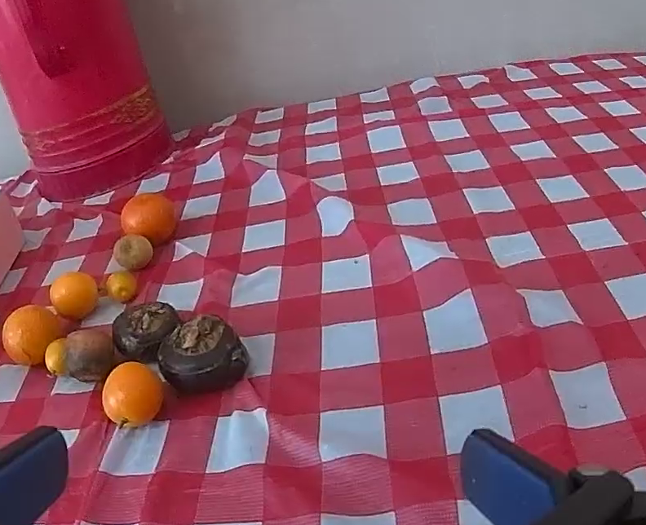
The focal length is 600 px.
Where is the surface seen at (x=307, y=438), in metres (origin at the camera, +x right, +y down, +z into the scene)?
(-0.006, 0.077, 0.258)

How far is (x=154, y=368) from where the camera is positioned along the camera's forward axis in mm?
319

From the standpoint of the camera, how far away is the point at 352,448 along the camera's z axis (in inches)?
9.83

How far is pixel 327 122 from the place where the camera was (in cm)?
56.2

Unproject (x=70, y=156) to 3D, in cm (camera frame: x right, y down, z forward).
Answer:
(-22.9, -10.0, 51.5)

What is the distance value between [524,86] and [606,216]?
252 mm

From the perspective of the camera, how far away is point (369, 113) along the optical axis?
1.861 feet

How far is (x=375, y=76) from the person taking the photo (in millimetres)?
640

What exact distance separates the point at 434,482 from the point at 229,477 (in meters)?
0.088

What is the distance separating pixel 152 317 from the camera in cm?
32.0

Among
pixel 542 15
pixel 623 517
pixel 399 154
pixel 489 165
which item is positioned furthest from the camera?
pixel 542 15

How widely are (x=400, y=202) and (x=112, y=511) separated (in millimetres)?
274

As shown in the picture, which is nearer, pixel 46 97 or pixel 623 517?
pixel 623 517

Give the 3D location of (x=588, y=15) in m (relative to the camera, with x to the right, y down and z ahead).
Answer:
(0.304, -0.279, 0.601)

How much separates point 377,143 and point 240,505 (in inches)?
13.52

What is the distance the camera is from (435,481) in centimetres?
22.7

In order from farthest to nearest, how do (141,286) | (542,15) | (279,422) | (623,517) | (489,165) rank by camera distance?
(542,15) > (489,165) > (141,286) > (279,422) > (623,517)

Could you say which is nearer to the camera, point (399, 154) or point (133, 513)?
point (133, 513)

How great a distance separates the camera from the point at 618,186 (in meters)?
0.385

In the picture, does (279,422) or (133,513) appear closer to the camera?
(133,513)

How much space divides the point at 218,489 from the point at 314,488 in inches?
1.66

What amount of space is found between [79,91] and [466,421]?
42.4cm

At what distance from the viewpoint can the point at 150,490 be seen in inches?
9.73
